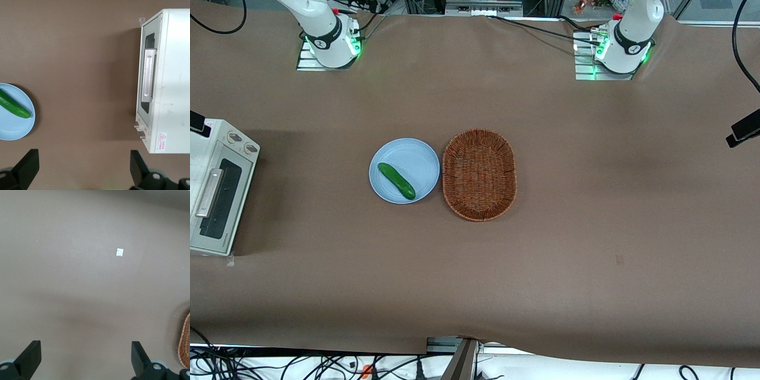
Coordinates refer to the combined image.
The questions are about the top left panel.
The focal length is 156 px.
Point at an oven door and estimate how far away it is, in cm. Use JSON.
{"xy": [148, 74], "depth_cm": 38.1}
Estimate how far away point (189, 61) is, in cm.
35.3
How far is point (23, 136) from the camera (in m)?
0.622
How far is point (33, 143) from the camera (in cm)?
63.1
